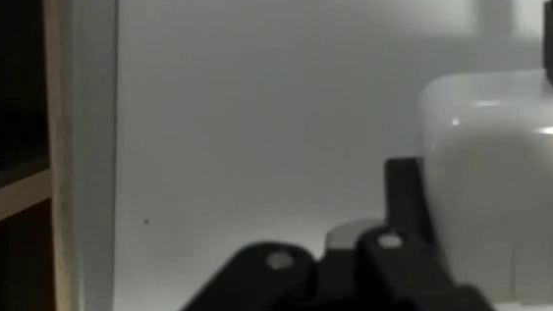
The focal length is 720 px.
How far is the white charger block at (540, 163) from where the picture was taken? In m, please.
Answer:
0.14
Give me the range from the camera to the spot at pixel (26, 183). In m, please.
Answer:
1.07
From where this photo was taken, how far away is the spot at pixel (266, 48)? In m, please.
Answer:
0.21
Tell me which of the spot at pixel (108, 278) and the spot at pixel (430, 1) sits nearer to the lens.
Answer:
spot at pixel (430, 1)
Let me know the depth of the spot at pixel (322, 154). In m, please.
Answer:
0.21
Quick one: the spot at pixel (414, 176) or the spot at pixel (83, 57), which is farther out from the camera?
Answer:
spot at pixel (83, 57)
